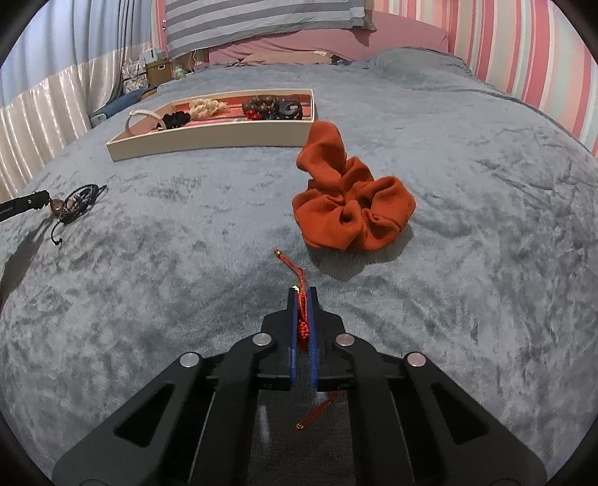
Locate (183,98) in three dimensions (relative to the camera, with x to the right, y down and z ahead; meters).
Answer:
(-0.379, -0.454, 0.582)

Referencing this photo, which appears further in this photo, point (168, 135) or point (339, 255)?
point (168, 135)

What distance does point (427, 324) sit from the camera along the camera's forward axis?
0.391ft

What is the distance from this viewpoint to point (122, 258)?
0.146 meters

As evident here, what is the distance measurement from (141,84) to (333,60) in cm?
169.0

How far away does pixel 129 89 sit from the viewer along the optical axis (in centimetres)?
132.1

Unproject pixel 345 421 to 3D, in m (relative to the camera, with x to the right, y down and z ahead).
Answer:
(0.022, 0.090, 0.085)

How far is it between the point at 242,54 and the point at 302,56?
0.547 meters

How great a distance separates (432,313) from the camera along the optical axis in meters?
0.123

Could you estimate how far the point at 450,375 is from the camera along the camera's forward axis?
0.309 ft

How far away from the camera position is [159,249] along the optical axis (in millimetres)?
154

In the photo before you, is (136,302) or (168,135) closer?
(136,302)

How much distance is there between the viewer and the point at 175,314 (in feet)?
0.395

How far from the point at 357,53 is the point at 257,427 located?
6.495ft

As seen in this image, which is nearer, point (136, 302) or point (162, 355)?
point (162, 355)

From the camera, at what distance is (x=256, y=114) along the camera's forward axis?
339 mm

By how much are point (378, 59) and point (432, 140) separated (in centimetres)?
136.7

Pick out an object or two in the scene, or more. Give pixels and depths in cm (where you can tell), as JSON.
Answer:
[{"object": "red string bracelet", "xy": [302, 318]}, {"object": "orange scrunchie", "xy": [351, 209], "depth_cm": 13.3}]
